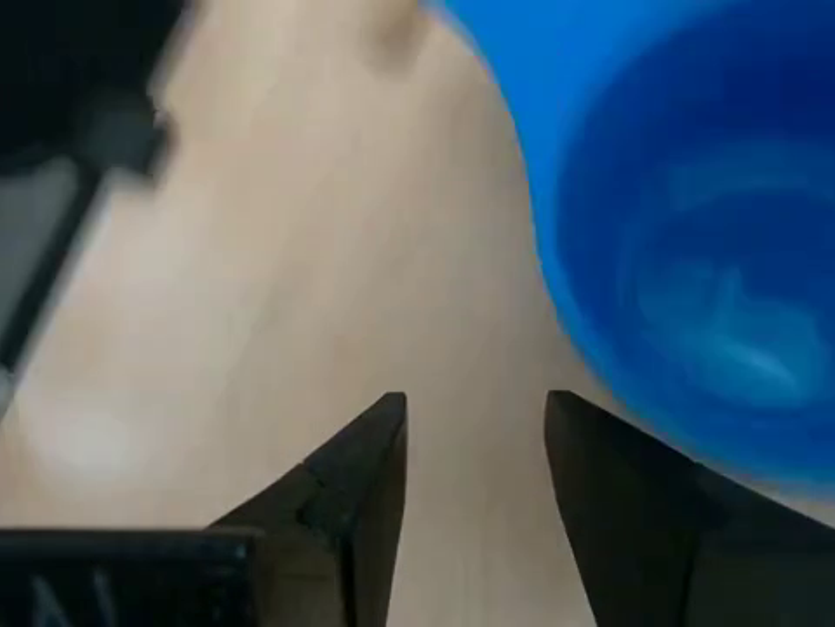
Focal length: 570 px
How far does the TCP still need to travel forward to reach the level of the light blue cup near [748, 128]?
approximately 3.5 cm
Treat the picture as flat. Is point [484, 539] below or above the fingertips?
below
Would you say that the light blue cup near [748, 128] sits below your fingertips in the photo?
no
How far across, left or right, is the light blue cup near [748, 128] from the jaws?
6.1 cm to the right
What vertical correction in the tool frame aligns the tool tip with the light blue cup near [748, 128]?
5.1 cm up
